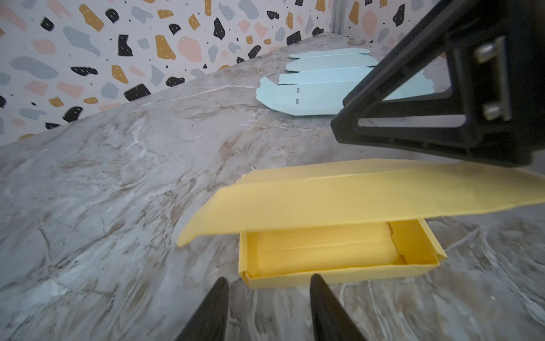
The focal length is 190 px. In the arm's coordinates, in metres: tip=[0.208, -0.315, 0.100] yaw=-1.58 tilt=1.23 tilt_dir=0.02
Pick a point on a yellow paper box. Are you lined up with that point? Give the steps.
Yellow paper box: at (381, 239)
Where the gripper would land, going straight down: (277, 325)
Offset right in the image ≈ 0.108 m
Offset up in the image ≈ 0.063 m
Image right, in the arm's axes = (cos(yaw), sin(yaw)) = (cos(-1.58), sin(-1.58)) = (-0.009, -1.000)
Image up, in the arm's axes = (-sin(yaw), cos(yaw)) = (1.000, -0.009)
Move = offset right × image right + offset up × image up = 0.108 × (-0.009, -1.000) + 0.063 × (1.000, -0.009) = (0.062, -0.109) m
New position = tip + move = (0.208, -0.315) + (0.062, -0.109) = (0.270, -0.424) m
Length of the move = √(0.062² + (-0.109)²) = 0.125 m
Lined up (within 0.02 m)? 0.125 ≥ 0.02, so no
